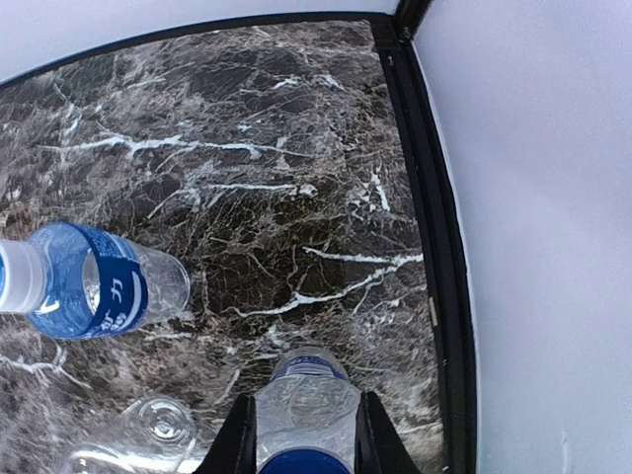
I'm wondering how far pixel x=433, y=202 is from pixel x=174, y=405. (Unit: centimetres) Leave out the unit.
34
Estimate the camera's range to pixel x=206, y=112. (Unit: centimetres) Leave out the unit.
33
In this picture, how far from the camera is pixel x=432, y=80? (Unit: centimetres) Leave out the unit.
39
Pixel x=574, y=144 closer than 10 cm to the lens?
No.
